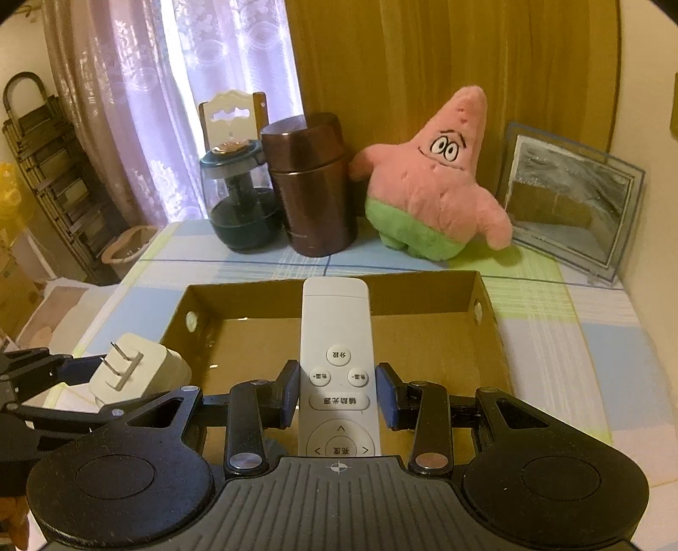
depth reading for the point at 311,417: 125mm
the point at 281,354 ↔ the point at 186,87 distance: 1404mm
camera range to the point at 281,354: 345mm
